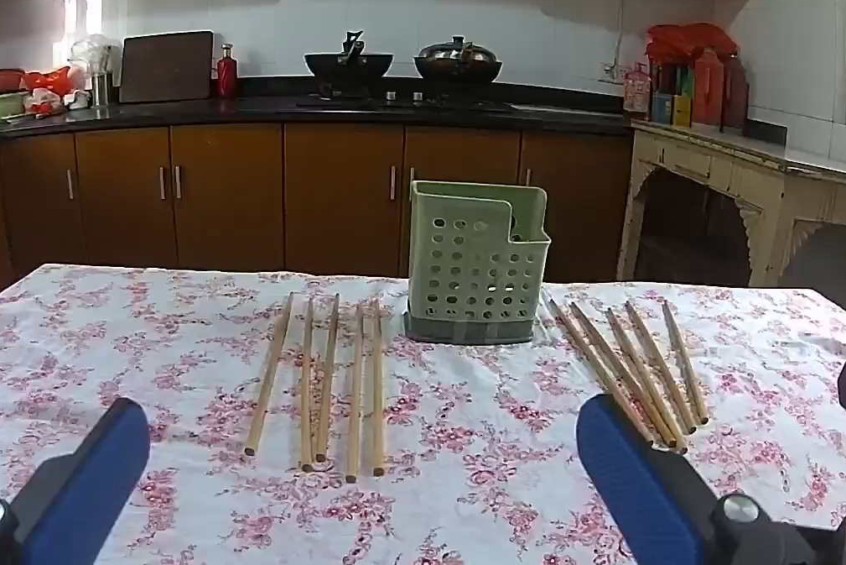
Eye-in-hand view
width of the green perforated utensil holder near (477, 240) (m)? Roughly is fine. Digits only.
0.13
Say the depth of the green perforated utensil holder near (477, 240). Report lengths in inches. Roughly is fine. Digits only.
18
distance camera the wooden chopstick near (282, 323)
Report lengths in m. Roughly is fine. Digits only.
0.51
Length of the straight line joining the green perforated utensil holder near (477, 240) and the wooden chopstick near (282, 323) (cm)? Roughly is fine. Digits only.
21
